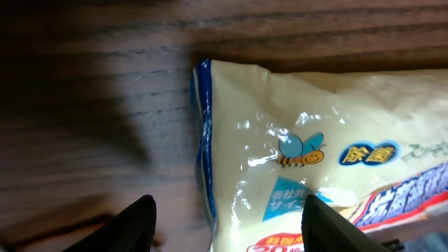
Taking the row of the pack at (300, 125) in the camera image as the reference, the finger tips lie below it.
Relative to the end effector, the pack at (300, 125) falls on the right.
